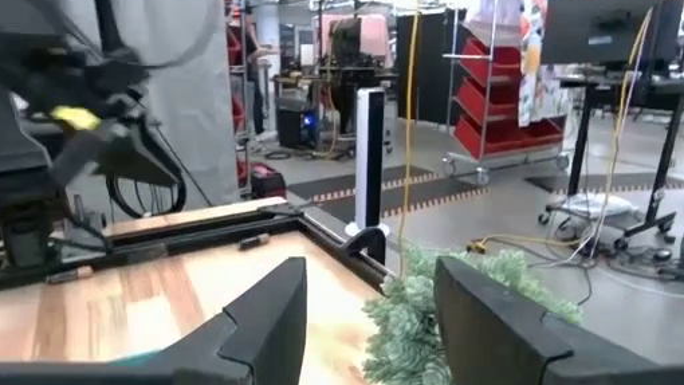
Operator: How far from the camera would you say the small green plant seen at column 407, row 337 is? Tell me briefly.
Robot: 0.27 m.
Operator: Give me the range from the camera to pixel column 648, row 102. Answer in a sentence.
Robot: The camera is 2.48 m from pixel column 648, row 102.
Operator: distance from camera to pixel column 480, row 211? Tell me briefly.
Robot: Depth: 3.36 m.
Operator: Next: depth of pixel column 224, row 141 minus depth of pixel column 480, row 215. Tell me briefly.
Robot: Roughly -0.99 m.
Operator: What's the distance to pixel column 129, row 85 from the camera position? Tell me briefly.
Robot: Approximately 0.42 m.
